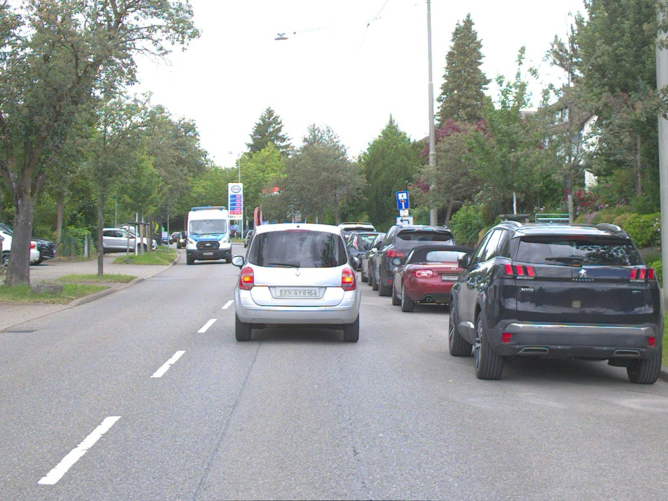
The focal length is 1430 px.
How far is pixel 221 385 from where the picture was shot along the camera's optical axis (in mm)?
13803

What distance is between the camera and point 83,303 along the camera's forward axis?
29633 millimetres

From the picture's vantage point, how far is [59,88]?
3147cm

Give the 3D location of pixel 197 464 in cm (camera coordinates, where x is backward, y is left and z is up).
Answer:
(-921, 88, -137)

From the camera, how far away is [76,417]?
1182 centimetres

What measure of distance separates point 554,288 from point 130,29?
68.3ft

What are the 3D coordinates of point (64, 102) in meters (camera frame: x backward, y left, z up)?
(-31.07, 5.88, 3.20)

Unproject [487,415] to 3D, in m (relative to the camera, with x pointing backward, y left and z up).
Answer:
(-11.93, -1.27, -1.37)

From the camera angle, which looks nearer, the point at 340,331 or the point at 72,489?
the point at 72,489

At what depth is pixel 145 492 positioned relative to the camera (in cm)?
828

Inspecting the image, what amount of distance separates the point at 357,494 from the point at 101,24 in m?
27.9

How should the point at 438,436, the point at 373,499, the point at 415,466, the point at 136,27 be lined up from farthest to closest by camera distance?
the point at 136,27 → the point at 438,436 → the point at 415,466 → the point at 373,499

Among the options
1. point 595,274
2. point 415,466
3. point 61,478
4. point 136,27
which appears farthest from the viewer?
point 136,27

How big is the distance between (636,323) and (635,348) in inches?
9.8

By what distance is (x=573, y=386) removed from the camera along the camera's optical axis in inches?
563

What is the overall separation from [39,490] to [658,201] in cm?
2911

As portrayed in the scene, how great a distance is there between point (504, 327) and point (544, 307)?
1.44 ft

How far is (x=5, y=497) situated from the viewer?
8281 mm

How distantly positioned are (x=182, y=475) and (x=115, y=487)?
0.51m

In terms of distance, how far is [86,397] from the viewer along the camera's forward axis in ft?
43.5

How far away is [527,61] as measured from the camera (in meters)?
34.1

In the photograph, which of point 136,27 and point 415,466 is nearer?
point 415,466

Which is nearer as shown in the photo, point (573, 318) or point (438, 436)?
point (438, 436)
